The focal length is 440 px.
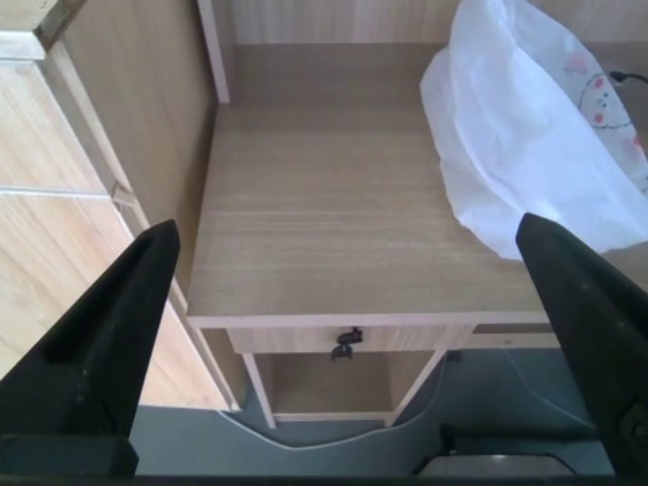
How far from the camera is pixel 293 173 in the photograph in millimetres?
526

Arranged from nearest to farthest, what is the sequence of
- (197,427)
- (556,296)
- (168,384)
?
(556,296), (168,384), (197,427)

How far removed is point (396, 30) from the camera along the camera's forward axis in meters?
0.664

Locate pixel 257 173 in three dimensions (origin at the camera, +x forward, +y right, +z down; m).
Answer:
(0.524, -0.080, -0.080)

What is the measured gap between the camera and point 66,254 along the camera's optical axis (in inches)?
17.38

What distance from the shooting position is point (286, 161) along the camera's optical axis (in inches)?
21.14

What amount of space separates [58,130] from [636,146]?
1.843 ft

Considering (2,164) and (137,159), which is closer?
(2,164)

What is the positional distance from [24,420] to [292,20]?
668 mm

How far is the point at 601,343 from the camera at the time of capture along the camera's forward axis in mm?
94

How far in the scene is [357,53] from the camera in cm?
66.6

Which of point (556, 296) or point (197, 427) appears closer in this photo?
point (556, 296)

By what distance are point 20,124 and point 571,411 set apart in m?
1.176

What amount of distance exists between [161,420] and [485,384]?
2.467ft

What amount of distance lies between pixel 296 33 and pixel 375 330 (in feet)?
1.468

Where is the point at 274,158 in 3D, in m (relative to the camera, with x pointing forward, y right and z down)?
(0.538, -0.061, -0.100)

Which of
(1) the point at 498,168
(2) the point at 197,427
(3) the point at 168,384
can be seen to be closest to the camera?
(1) the point at 498,168

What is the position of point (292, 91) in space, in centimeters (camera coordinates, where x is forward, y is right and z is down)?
(61.0, -4.5, -20.4)

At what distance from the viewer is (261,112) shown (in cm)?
58.2

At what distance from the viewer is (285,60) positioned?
0.648 m

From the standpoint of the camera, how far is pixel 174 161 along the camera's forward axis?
487 mm

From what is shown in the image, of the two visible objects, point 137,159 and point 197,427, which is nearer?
point 137,159

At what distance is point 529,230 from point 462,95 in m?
0.390
